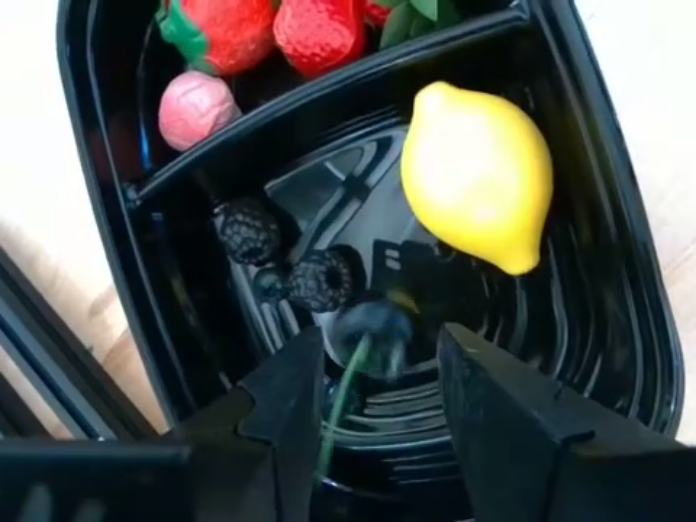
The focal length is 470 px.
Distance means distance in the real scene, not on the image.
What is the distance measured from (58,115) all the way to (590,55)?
0.23 metres

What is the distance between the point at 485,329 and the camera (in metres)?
0.17

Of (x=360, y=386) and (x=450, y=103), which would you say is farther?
(x=360, y=386)

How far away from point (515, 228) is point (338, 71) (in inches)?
2.82

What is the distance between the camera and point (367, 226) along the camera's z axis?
181 millimetres

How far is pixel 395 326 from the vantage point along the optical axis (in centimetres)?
17.6

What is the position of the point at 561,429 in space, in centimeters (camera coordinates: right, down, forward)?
(2.8, 2.2, 6.2)

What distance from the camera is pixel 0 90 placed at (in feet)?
0.76

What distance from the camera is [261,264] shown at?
0.18 meters

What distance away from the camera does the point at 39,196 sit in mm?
230

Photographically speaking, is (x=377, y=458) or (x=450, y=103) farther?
(x=377, y=458)

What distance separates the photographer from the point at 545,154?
13.9cm

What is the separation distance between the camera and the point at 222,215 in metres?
0.18

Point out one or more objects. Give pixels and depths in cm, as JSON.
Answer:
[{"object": "green stem", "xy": [345, 383], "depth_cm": 18.1}, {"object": "pink berry", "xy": [196, 108], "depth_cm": 17.2}, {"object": "lemon", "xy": [479, 173], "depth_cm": 13.9}]

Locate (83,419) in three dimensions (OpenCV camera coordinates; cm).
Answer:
(-11.5, 6.9, 19.6)

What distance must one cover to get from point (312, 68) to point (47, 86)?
152 mm

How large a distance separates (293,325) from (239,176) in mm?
62

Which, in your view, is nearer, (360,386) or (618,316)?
(618,316)
